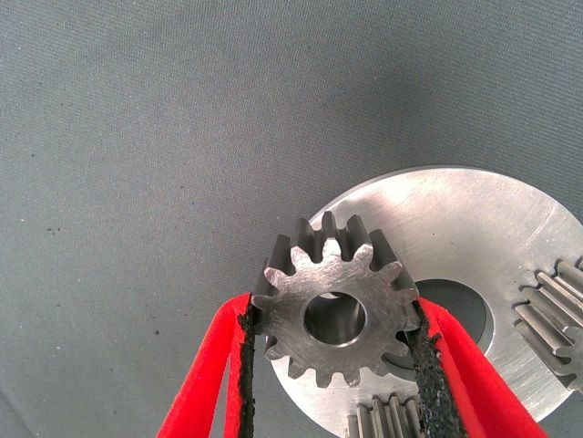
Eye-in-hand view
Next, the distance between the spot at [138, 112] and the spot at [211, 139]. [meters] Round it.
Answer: 0.03 m
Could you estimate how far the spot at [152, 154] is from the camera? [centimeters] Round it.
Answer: 13 cm
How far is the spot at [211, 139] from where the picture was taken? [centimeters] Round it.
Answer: 13 cm
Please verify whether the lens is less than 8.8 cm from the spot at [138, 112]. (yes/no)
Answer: No
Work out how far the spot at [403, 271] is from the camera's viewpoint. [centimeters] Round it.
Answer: 9 cm
